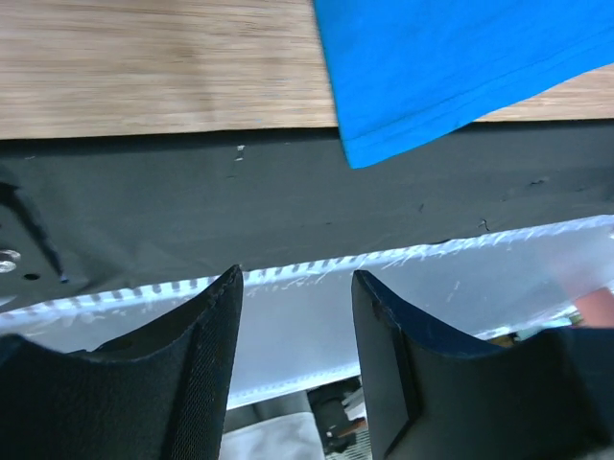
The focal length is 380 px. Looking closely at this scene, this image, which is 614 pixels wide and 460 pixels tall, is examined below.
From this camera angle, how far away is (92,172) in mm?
143

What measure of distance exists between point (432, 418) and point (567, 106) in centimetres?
20.6

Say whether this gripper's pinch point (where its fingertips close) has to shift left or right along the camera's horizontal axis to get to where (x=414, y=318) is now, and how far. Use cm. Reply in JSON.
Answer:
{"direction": "right", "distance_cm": 3.0}

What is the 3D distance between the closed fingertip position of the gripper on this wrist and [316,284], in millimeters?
138

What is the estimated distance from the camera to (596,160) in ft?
0.831

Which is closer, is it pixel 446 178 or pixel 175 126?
pixel 175 126

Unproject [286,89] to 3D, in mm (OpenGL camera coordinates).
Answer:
(-8, 53, -140)

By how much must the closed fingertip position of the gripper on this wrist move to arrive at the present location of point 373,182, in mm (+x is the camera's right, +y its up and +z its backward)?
(38, 45, -52)

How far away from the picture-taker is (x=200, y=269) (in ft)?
0.724

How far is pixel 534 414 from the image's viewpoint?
0.133 ft

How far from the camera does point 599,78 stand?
187 millimetres

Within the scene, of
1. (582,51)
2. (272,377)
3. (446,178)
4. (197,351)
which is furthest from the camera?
(272,377)

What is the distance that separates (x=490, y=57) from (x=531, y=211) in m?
0.179

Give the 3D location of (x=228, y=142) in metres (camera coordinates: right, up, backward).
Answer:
(-0.032, 0.036, -0.153)

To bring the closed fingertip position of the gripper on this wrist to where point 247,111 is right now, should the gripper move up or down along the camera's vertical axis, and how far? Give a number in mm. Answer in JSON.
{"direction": "up", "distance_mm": 64}

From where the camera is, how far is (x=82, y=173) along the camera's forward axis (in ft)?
0.469

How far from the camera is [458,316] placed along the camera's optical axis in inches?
20.02

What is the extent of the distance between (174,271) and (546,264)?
41.2 cm

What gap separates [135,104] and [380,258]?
0.657 feet

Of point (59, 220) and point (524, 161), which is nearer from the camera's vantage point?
point (59, 220)

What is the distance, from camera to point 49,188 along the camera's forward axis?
144mm

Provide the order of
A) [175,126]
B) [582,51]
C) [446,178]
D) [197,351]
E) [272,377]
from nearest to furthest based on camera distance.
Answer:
[197,351] < [175,126] < [582,51] < [446,178] < [272,377]

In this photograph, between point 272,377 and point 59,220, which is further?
point 272,377

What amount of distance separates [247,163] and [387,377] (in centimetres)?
10.8

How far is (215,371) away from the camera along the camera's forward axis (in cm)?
10.2

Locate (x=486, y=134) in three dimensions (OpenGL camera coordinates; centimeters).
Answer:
(9.4, 5.1, -19.7)

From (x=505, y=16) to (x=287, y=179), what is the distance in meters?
0.108
